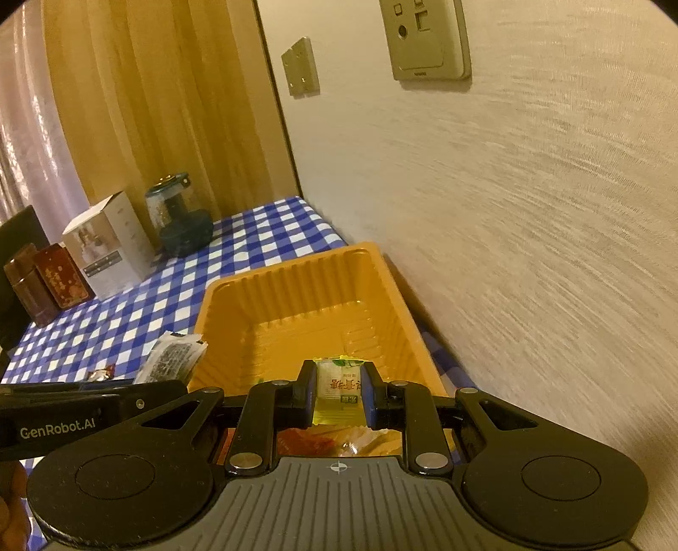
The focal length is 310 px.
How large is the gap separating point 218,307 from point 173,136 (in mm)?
482

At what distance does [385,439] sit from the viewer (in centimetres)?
24.1

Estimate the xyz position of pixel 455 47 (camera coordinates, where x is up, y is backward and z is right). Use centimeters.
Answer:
(14.4, -13.5, 6.9)

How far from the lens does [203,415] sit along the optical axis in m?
0.072

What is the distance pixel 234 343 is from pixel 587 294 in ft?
1.132

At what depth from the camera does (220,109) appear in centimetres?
58.7

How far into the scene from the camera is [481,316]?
235 mm

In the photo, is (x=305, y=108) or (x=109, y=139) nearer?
(x=305, y=108)

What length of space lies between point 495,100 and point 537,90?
0.108ft

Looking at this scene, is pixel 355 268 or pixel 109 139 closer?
pixel 355 268

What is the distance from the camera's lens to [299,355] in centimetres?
34.8

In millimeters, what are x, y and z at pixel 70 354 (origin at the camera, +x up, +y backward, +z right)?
(-118, -438, -512)

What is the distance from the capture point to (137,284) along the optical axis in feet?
1.903

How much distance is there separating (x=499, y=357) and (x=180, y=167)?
0.717 m

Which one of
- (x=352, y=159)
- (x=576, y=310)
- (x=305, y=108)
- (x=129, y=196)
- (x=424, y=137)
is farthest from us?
(x=129, y=196)

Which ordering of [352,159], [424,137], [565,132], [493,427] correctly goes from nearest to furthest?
[493,427] < [565,132] < [424,137] < [352,159]

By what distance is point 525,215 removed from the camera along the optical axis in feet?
0.508

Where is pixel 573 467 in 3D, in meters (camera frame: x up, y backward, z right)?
(-0.036, -0.045, 0.049)

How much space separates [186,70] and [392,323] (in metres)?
0.675

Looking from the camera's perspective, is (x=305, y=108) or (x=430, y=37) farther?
(x=305, y=108)

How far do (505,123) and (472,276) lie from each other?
12.3 centimetres

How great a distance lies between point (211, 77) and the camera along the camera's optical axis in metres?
0.538

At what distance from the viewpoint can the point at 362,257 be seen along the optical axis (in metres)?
0.373
